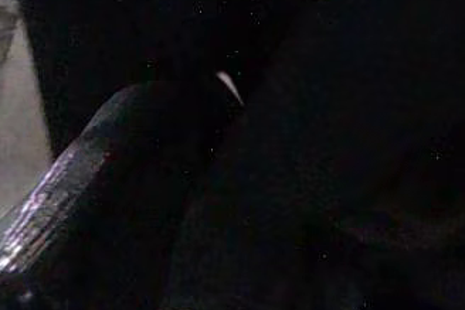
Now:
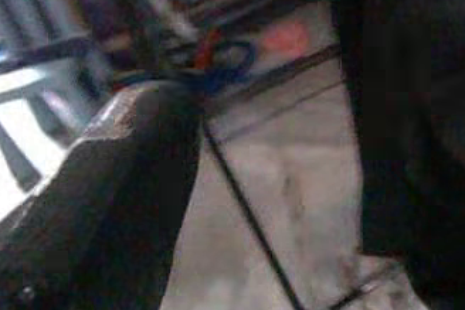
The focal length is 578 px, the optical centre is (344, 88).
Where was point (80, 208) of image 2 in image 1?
on the gripper
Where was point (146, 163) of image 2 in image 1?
on the gripper
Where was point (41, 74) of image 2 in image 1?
out of view
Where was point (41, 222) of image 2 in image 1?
on the gripper
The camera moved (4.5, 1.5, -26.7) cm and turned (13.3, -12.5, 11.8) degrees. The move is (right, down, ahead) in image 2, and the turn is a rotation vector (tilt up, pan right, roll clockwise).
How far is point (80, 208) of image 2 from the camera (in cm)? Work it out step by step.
Same point in image 1: it moves with the camera, so can't triangulate
Depth ≈ 6.4 cm
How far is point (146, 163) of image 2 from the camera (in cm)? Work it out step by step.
Same point in image 1: it moves with the camera, so can't triangulate
Depth ≈ 7.5 cm
